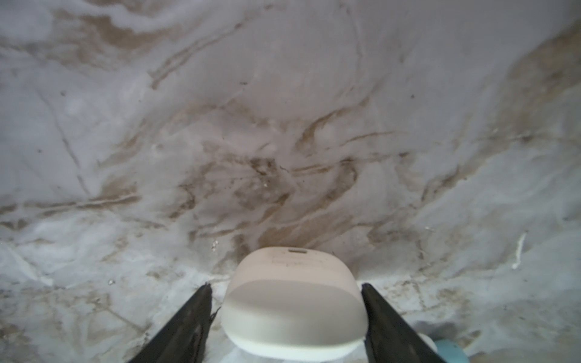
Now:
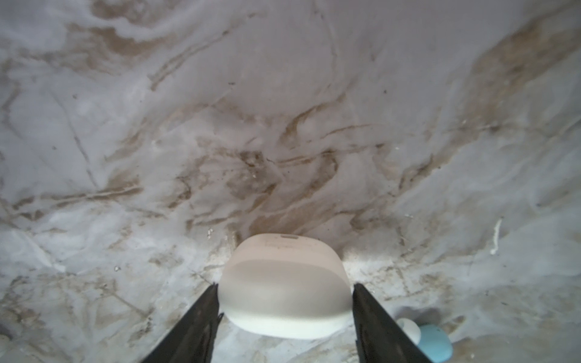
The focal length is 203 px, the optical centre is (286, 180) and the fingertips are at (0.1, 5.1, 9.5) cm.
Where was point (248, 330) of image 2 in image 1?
[253, 352]
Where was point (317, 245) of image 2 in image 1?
[328, 261]
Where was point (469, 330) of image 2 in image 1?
[484, 344]
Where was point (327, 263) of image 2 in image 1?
[340, 281]
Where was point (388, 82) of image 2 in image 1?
[416, 86]
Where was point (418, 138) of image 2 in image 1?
[445, 147]
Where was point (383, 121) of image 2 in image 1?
[409, 128]
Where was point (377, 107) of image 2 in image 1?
[403, 113]
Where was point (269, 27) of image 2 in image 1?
[288, 21]
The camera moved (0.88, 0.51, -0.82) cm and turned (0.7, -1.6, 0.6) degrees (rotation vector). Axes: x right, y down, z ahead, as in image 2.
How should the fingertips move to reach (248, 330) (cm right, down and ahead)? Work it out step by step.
Match in image 1: (253, 352)
Lens distortion: small
With the camera's turn undone = (253, 352) rotated by (-0.7, 1.6, -0.6) degrees = (260, 356)
Parallax in y = 356 - 330 = 26 px
Pixels from centre = 356 - 180 = 176 px
Depth = (focal length × move down - pixels from centre × move ahead) / parallax = (203 × 0.51 - 176 × (-0.82)) / 26 = (103.53 - (-144.32)) / 26 = 247.85 / 26 = 9.5 cm
Right of the camera ≈ -1.8 cm
Down from the camera ≈ 6.6 cm
From the fingertips = (right, down, depth) - fingertips = (-1.8, 6.6, 9.5) - (0.1, 5.1, 9.5) = (-1.9, 1.5, 0.0) cm
If I closed now, would that point be between the fingertips? maybe
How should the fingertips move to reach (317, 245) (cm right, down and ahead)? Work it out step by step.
Match in image 1: (328, 261)
Lens distortion: small
With the camera's turn undone = (328, 261) rotated by (-0.7, 1.6, -0.6) degrees = (335, 264)
Parallax in y = 264 - 245 = 19 px
Pixels from centre = 264 - 180 = 84 px
Depth = (focal length × move down - pixels from centre × move ahead) / parallax = (203 × 0.51 - 84 × (-0.82)) / 19 = (103.53 - (-68.88)) / 19 = 172.41 / 19 = 9.1 cm
Right of the camera ≈ 1.4 cm
Down from the camera ≈ 2.7 cm
From the fingertips = (right, down, depth) - fingertips = (1.4, 2.7, 9.1) - (0.1, 5.1, 9.5) = (1.3, -2.4, -0.4) cm
If I closed now, would that point be between the fingertips? no
